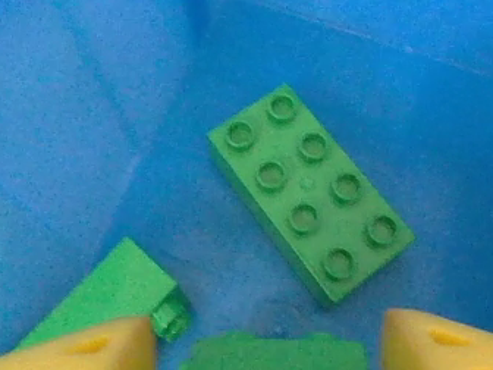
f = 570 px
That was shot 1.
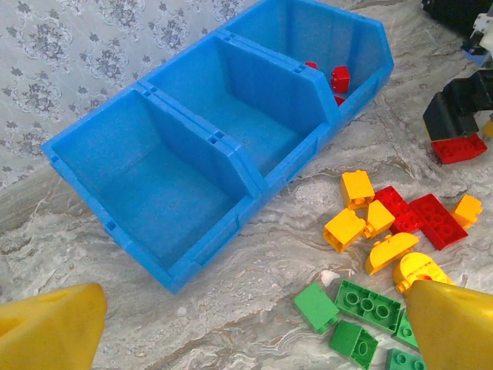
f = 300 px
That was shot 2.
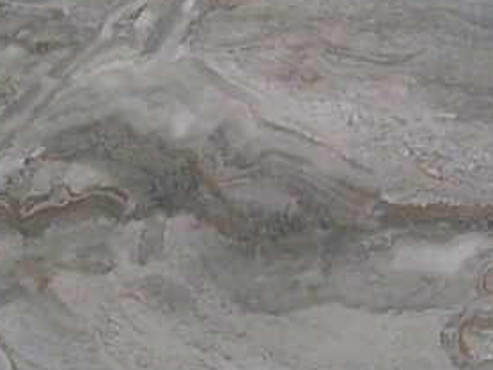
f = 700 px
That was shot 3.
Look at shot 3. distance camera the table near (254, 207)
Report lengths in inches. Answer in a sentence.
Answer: In camera coordinates, the table near (254, 207) has a depth of 12 inches.
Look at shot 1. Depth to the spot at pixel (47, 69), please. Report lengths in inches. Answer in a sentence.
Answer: Measured from the camera, the spot at pixel (47, 69) is 5 inches away.
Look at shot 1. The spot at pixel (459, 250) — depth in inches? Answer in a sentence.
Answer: The spot at pixel (459, 250) has a depth from the camera of 7 inches.
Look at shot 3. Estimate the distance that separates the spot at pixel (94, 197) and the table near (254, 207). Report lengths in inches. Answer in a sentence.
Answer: A string stretched from the spot at pixel (94, 197) to the table near (254, 207) would measure 3 inches.
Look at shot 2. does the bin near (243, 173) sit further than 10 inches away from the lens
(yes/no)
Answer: Yes
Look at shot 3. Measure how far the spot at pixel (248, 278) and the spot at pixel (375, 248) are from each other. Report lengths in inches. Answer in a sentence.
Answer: A straight line from the spot at pixel (248, 278) to the spot at pixel (375, 248) would be 2 inches long.
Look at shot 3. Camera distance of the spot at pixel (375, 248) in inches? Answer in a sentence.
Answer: Seen from the camera, the spot at pixel (375, 248) lies at a depth of 11 inches.
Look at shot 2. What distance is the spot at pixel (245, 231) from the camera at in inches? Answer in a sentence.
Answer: From where the picture was taken, the spot at pixel (245, 231) is about 16 inches away.
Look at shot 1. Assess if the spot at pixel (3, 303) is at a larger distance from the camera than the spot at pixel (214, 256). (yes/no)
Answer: No
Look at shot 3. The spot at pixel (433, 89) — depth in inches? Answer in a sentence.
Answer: In camera coordinates, the spot at pixel (433, 89) has a depth of 12 inches.
